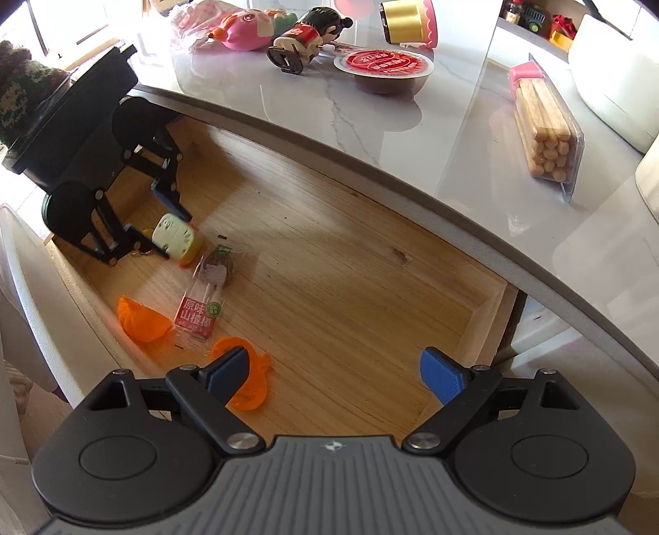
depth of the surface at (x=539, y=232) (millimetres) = 129
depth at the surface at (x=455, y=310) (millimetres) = 297
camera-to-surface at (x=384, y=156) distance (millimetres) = 146
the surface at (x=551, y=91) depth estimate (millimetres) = 116
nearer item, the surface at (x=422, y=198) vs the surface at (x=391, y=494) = surface at (x=391, y=494)
